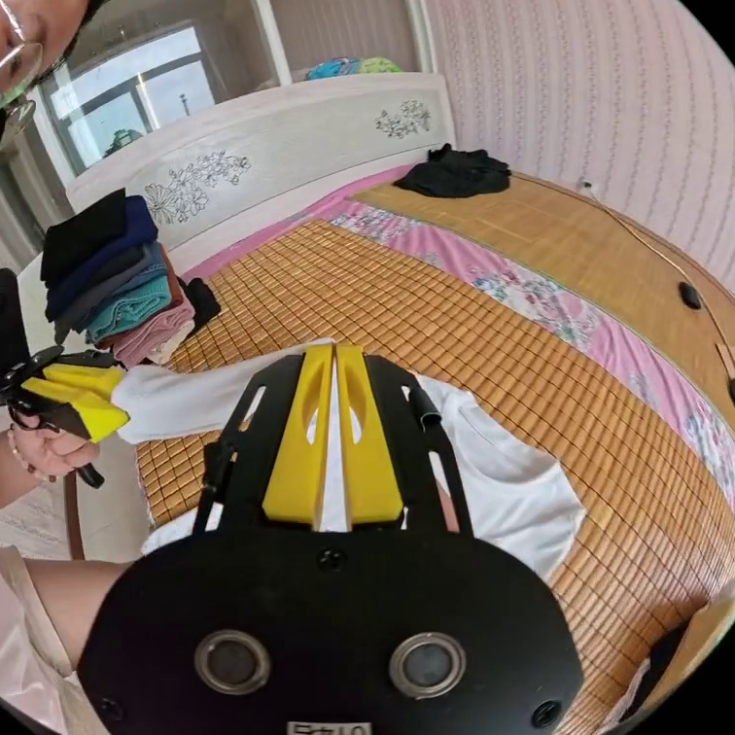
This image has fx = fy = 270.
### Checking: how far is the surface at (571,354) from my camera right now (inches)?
23.3in from the camera.

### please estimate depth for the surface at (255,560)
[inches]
Roughly 1.7in.

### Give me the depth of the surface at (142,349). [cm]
About 56.0cm from the camera.

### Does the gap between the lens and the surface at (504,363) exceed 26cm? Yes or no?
yes

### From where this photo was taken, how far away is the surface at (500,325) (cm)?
About 67.2cm.

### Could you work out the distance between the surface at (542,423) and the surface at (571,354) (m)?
Approximately 0.222m.

